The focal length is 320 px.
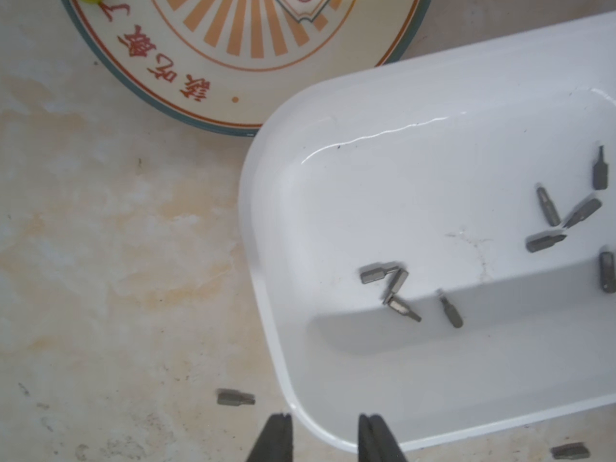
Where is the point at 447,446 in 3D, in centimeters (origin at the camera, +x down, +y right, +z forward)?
(14.3, 9.9, 22.8)

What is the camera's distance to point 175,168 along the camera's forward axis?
0.197 metres

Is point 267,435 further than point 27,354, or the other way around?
point 27,354

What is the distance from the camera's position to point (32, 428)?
0.724 ft

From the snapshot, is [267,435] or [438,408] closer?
[267,435]

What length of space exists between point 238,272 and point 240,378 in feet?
0.226

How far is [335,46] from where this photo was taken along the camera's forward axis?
183mm

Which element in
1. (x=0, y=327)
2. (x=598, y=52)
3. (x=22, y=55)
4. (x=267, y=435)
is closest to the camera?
(x=267, y=435)

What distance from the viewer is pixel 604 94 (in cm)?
18.4

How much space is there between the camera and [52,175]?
0.197 m

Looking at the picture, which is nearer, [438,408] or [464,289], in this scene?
[438,408]

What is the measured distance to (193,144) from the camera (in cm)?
19.6

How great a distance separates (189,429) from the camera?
22.3 centimetres

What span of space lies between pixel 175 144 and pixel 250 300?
10.1 cm

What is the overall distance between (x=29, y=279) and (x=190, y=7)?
183mm

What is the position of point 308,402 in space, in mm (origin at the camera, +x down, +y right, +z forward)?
(80, 0, 160)

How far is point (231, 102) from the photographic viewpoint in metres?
0.179

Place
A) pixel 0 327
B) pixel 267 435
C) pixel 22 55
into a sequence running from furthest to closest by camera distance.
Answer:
pixel 0 327, pixel 22 55, pixel 267 435

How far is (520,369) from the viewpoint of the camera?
18.3 cm

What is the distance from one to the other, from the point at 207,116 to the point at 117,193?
0.251 ft

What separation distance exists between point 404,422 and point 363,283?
73mm

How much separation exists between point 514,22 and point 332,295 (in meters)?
0.184

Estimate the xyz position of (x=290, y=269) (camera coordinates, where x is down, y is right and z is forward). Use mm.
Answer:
(23, -10, 201)
